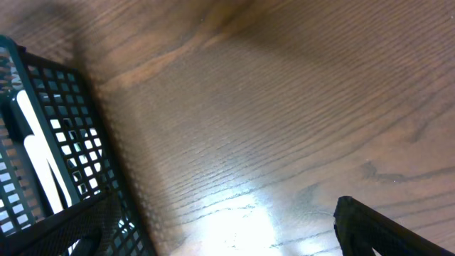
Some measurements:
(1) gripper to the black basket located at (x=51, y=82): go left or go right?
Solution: left
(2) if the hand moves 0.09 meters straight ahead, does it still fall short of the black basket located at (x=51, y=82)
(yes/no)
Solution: yes
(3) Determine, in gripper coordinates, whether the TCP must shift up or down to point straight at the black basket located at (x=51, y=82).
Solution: up
